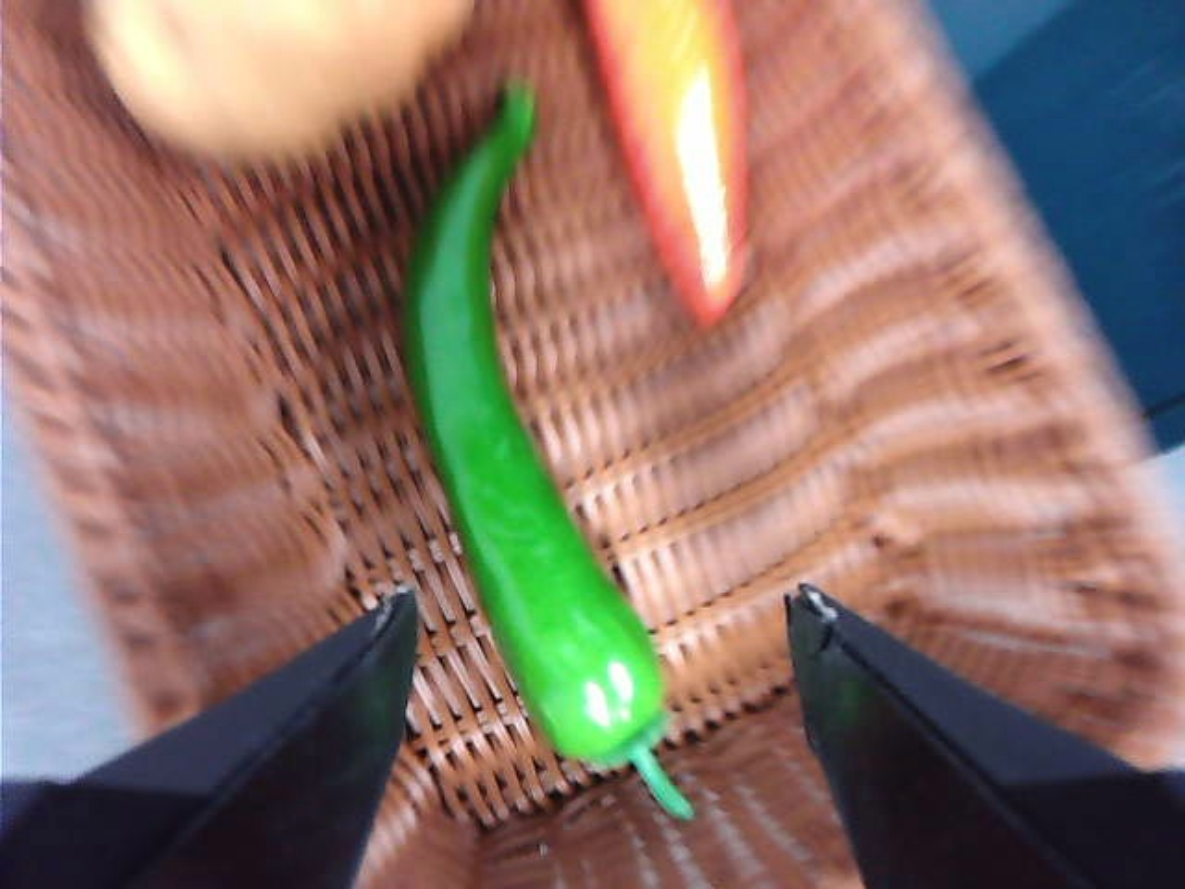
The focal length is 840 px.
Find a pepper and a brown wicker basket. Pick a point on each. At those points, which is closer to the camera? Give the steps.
Pepper: at (574, 643), depth: about 18.3 cm
Brown wicker basket: at (898, 430), depth: about 21.7 cm
Comparison: 18.3 < 21.7
Answer: pepper
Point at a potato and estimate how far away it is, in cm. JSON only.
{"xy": [232, 78], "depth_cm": 18.1}
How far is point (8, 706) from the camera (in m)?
0.216
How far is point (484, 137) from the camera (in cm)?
22.8
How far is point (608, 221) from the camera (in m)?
0.237
